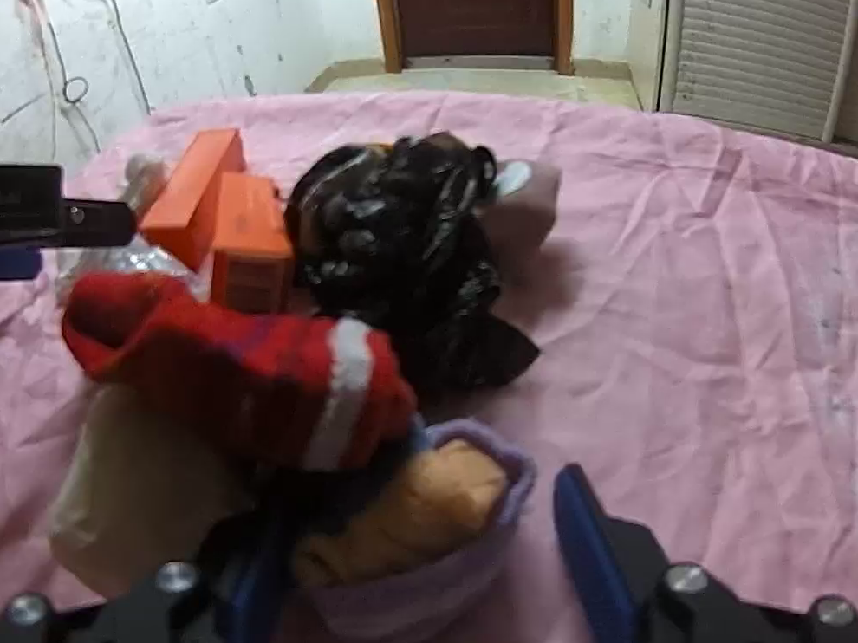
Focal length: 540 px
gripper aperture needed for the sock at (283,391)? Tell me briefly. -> A gripper closing on the sock at (283,391) needs an opening of about 2.2cm.
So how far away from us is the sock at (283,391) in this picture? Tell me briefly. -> The z-distance from the camera to the sock at (283,391) is 7.7cm.
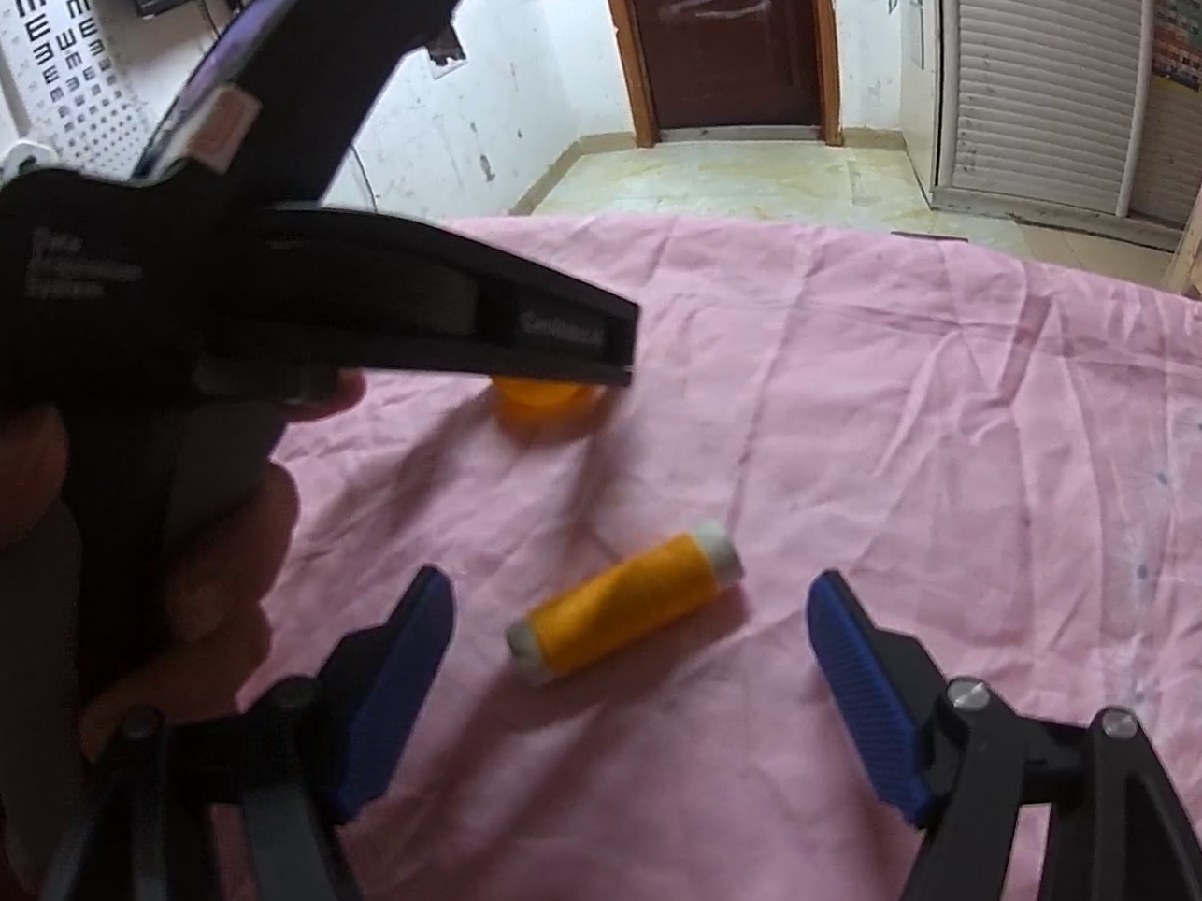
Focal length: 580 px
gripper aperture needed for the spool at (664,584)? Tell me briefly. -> A gripper closing on the spool at (664,584) needs an opening of about 1.7cm.
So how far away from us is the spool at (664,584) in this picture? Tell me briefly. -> The z-distance from the camera to the spool at (664,584) is 12.7cm.
